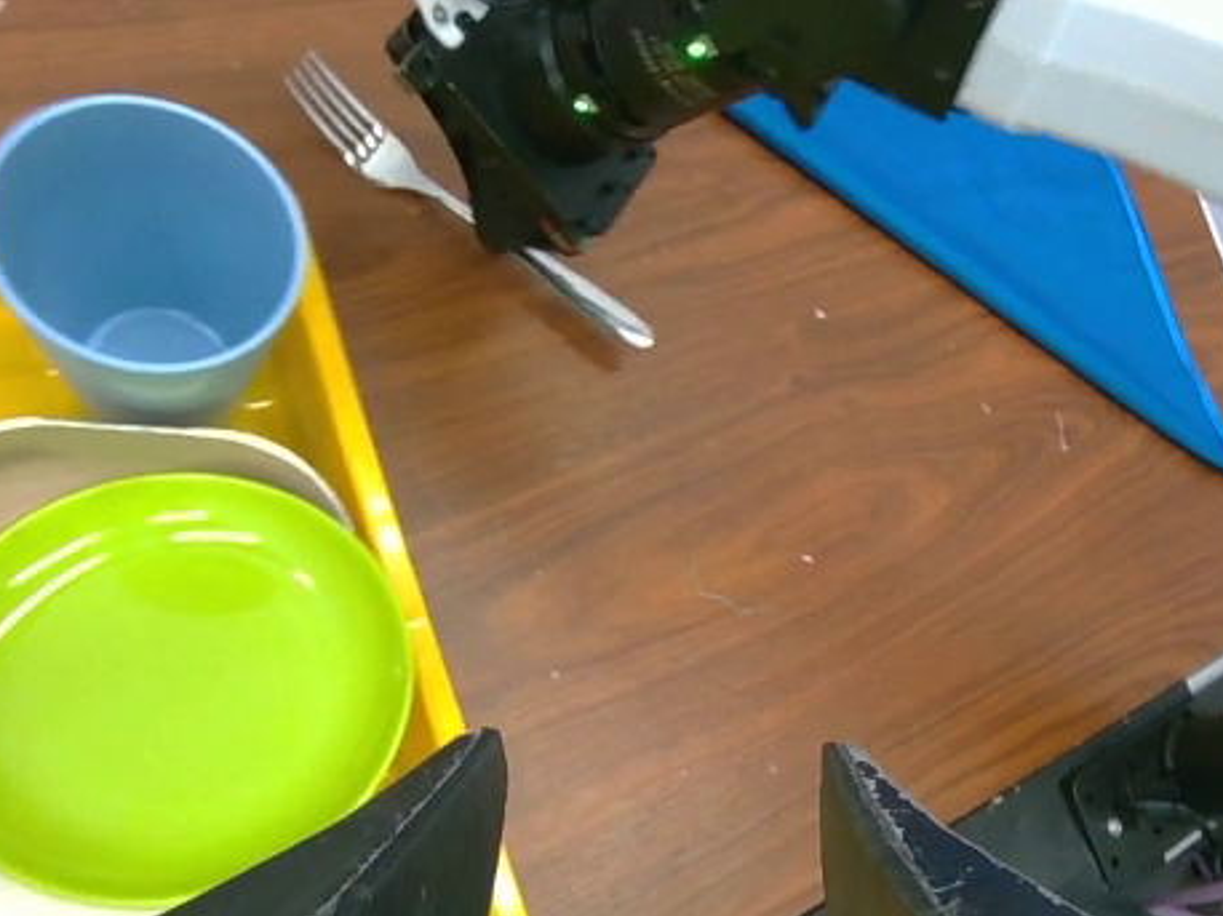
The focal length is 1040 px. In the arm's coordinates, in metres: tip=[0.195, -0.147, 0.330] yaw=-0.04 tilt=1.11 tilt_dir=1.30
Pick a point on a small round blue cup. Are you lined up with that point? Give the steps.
Small round blue cup: pixel (140, 233)
Where the gripper would land if it went straight down: (359, 787)
Offset right in the image ≈ -0.100 m
Offset up in the image ≈ 0.195 m
Image right, in the arm's axes = (cos(yaw), sin(yaw)) = (cos(-0.04), sin(-0.04)) = (0.999, -0.040)
Image up, in the arm's axes = (-sin(yaw), cos(yaw)) = (0.040, 0.999)
Move = offset right × image right + offset up × image up = -0.100 × (0.999, -0.040) + 0.195 × (0.040, 0.999) = (-0.092, 0.199) m
New position = tip + move = (0.195, -0.147) + (-0.092, 0.199) = (0.103, 0.052) m
Distance to move = √((-0.092)² + 0.199²) = 0.219 m
Lined up (within 0.02 m)? 0.219 ≥ 0.02, so no
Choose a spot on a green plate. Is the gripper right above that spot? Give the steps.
Green plate: pixel (161, 687)
Where the gripper would land if it went straight down: (359, 787)
Offset right in the image ≈ -0.075 m
Offset up in the image ≈ 0.031 m
Image right, in the arm's axes = (cos(yaw), sin(yaw)) = (cos(-0.04), sin(-0.04)) = (0.999, -0.040)
Image up, in the arm's axes = (-sin(yaw), cos(yaw)) = (0.040, 0.999)
Move = offset right × image right + offset up × image up = -0.075 × (0.999, -0.040) + 0.031 × (0.040, 0.999) = (-0.074, 0.034) m
New position = tip + move = (0.195, -0.147) + (-0.074, 0.034) = (0.121, -0.113) m
Distance to move = √((-0.074)² + 0.034²) = 0.081 m
Lined up (within 0.02 m)? 0.081 ≥ 0.02, so no
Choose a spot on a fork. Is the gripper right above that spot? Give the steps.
Fork: pixel (369, 148)
Where the gripper would land if it went straight down: (359, 787)
Offset right in the image ≈ -0.019 m
Offset up in the image ≈ 0.286 m
Image right, in the arm's axes = (cos(yaw), sin(yaw)) = (cos(-0.04), sin(-0.04)) = (0.999, -0.040)
Image up, in the arm's axes = (-sin(yaw), cos(yaw)) = (0.040, 0.999)
Move = offset right × image right + offset up × image up = -0.019 × (0.999, -0.040) + 0.286 × (0.040, 0.999) = (-0.008, 0.286) m
New position = tip + move = (0.195, -0.147) + (-0.008, 0.286) = (0.187, 0.139) m
Distance to move = √((-0.008)² + 0.286²) = 0.286 m
Lined up (within 0.02 m)? 0.286 ≥ 0.02, so no
